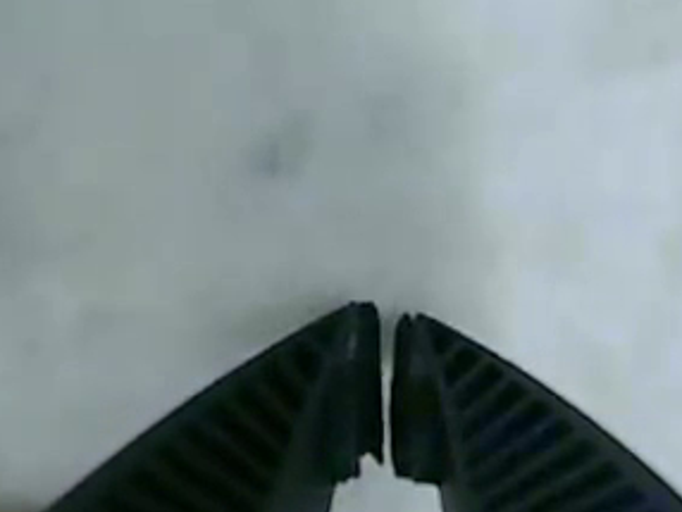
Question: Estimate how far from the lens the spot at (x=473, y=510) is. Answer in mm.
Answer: 96 millimeters

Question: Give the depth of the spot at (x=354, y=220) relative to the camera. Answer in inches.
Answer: 5.1 inches

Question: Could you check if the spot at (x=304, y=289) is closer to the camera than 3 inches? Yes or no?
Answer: No

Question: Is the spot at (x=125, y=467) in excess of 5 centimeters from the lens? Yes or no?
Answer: Yes

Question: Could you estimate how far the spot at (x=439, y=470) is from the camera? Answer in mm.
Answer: 110 millimeters

